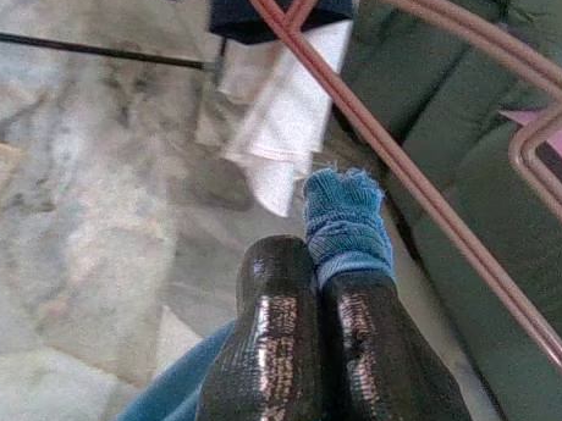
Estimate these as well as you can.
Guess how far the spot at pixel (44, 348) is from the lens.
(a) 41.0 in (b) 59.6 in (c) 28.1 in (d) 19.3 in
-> (c) 28.1 in
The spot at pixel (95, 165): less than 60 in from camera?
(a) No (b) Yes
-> (b) Yes
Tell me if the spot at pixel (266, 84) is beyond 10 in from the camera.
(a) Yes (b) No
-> (a) Yes
